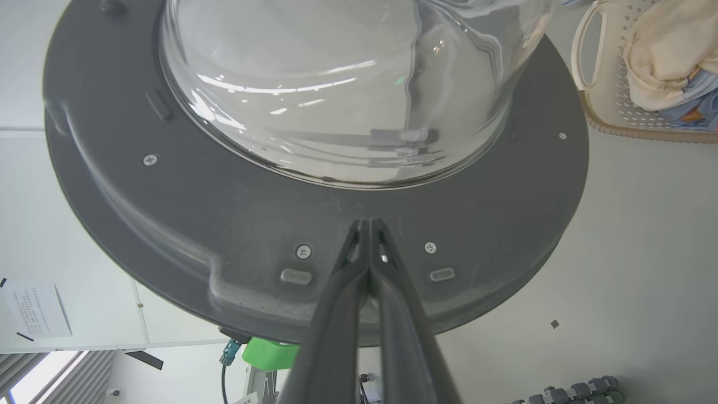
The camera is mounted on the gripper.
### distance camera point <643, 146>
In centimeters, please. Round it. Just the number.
44

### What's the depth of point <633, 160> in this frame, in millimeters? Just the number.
455

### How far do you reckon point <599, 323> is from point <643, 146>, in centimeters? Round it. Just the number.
32

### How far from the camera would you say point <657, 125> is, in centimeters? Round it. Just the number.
42

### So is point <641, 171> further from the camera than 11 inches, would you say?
Yes

